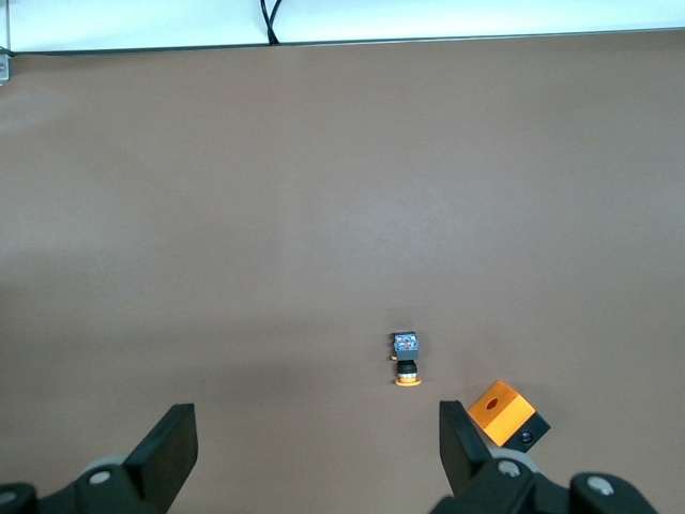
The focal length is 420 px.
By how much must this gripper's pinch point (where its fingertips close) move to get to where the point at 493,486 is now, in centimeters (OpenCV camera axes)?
(4.6, -0.6, -6.7)

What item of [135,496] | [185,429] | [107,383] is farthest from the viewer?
[107,383]

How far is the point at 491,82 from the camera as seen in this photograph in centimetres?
65.0

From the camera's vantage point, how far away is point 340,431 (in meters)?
0.638

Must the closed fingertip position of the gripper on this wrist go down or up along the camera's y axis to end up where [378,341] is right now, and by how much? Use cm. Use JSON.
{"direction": "down", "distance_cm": 6.8}

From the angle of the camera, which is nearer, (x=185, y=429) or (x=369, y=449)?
(x=185, y=429)

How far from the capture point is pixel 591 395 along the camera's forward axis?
646mm

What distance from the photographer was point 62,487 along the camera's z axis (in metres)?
0.630

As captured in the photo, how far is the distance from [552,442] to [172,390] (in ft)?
1.961

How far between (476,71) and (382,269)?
13.64 inches

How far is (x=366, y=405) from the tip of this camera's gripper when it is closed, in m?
0.506

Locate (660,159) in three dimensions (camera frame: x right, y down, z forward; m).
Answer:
(0.502, -0.158, 0.652)

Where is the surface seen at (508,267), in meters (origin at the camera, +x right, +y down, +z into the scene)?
(0.256, 0.013, 0.646)

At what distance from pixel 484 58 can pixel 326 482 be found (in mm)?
708

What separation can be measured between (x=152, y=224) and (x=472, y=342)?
52.9cm

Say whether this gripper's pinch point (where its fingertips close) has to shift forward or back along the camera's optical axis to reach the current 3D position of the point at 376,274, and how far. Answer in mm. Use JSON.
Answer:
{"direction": "forward", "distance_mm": 479}

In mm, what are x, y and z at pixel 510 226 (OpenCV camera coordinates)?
(259, -50, 647)

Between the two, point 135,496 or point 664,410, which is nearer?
point 135,496

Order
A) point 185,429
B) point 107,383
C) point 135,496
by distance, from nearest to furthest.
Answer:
point 135,496
point 185,429
point 107,383

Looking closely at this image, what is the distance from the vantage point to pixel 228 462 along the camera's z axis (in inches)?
25.00

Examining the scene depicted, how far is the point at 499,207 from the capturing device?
0.647 m

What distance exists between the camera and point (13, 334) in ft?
2.073

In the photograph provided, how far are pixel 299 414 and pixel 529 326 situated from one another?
384 mm

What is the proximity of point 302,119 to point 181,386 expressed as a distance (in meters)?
0.453

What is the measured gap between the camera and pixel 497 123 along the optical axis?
2.129 ft

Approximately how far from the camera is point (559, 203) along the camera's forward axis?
649mm
